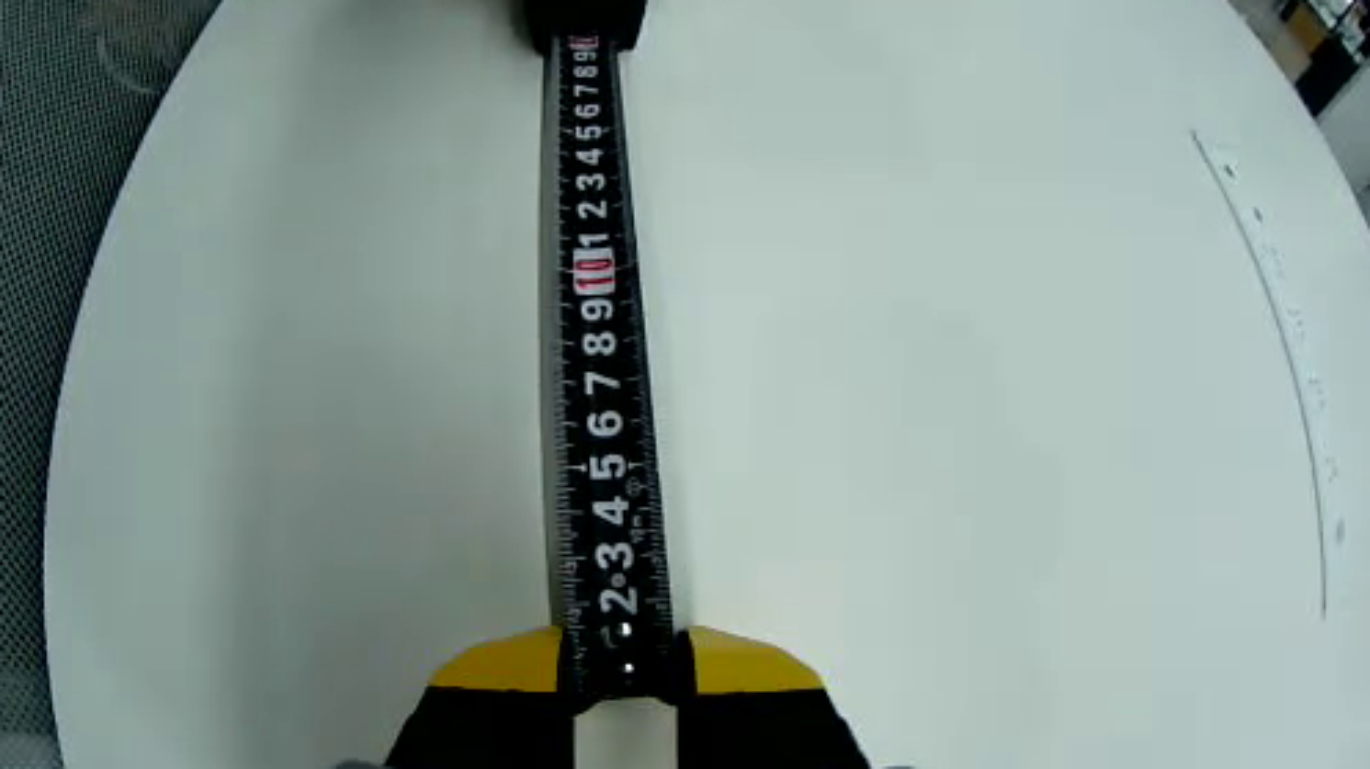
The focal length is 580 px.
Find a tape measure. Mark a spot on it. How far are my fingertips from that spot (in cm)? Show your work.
Where the fingertips would meet: at (650, 625), depth ≈ 12.5 cm
Tape measure: at (607, 464), depth ≈ 12.7 cm
Ahead = object depth - fingertip depth = 12.7 - 12.5 = 0.2 cm
Right of the fingertips ≈ -1.0 cm
Down from the fingertips ≈ -3.9 cm
Straight-line distance = √(ahead² + right² + down²) = √(0.2² + (-1.0)² + (-3.9)²) = 4.0 cm
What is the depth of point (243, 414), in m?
0.14
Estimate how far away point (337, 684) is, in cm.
11.7
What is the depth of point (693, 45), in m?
0.20
